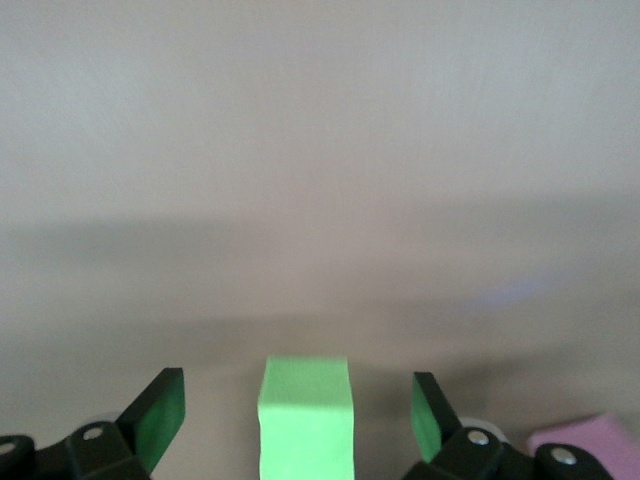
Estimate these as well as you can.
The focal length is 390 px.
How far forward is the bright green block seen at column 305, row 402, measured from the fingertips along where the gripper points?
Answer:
5.8 cm
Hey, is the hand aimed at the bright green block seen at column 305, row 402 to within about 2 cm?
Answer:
no
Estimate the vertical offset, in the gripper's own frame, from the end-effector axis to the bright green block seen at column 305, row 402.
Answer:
down 3.5 cm
